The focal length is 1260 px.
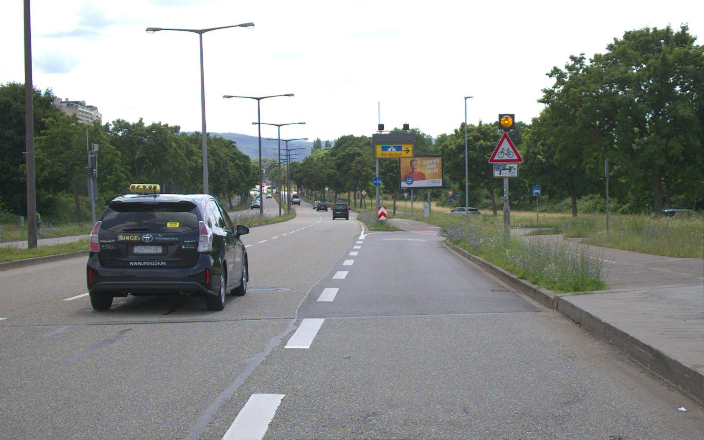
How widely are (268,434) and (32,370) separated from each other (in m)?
3.42

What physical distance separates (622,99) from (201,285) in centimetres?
6190

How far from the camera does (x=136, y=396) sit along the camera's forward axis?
9.39 m

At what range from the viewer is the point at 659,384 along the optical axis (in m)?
10.4

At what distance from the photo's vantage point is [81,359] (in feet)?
37.5

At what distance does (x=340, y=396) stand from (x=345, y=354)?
2546 mm

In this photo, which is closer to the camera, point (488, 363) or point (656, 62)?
point (488, 363)

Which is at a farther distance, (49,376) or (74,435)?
(49,376)

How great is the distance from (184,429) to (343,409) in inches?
52.0

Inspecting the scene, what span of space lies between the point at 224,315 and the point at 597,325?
15.4ft

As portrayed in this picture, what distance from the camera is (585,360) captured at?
11.9m

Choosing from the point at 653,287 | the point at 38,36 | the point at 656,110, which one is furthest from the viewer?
the point at 656,110

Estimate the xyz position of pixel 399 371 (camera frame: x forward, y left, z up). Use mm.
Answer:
(11049, -439, -1360)

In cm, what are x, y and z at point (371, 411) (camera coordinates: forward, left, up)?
(893, -16, -138)

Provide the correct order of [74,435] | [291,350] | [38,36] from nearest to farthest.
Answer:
1. [74,435]
2. [291,350]
3. [38,36]

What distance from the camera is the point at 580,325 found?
50.1 feet

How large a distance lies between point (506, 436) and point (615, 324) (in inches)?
233

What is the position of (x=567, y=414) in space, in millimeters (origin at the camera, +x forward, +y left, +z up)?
(8962, -1557, -1409)

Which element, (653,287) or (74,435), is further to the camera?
(653,287)

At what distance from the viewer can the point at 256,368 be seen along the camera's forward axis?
11.0 metres

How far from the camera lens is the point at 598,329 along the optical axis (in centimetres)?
1463

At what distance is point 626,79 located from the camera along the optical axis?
73938 mm

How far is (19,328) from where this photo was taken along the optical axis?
46.1ft
